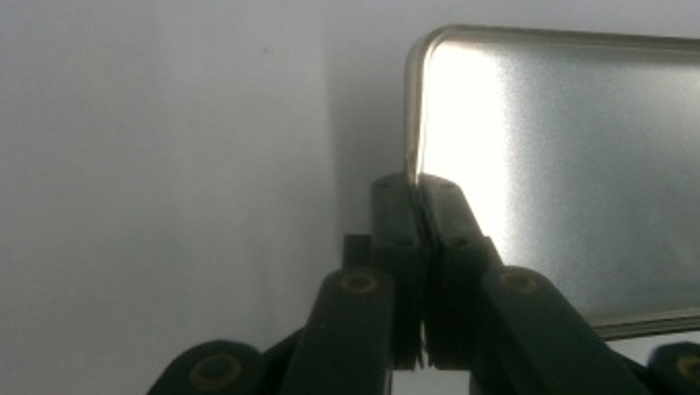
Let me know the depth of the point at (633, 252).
about 10 cm

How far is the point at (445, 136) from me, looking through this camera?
about 9 cm

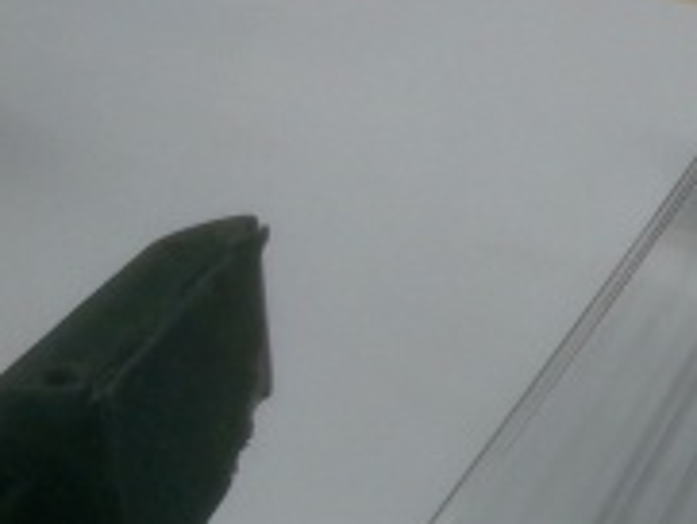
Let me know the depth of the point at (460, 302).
about 28 cm

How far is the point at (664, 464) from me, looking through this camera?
about 21 cm

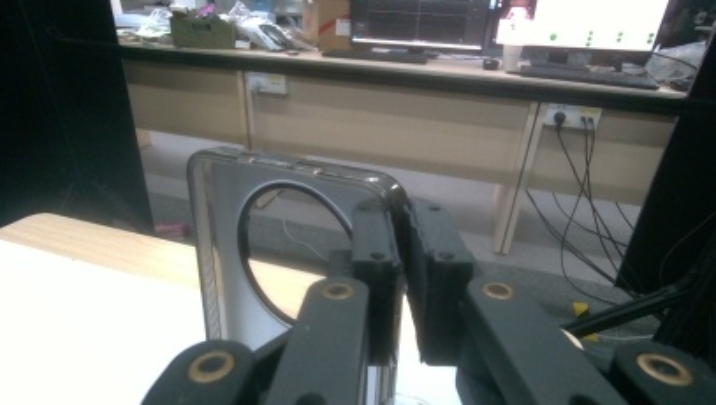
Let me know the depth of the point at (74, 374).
about 33 cm

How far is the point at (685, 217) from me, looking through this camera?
about 107 cm

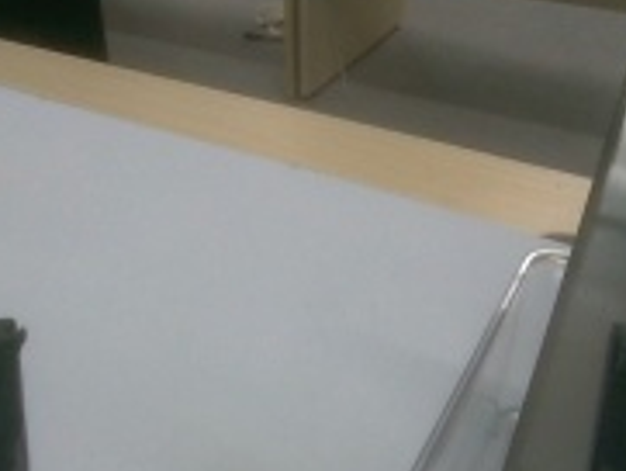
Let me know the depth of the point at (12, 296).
about 34 cm

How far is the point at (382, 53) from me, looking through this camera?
about 217 cm

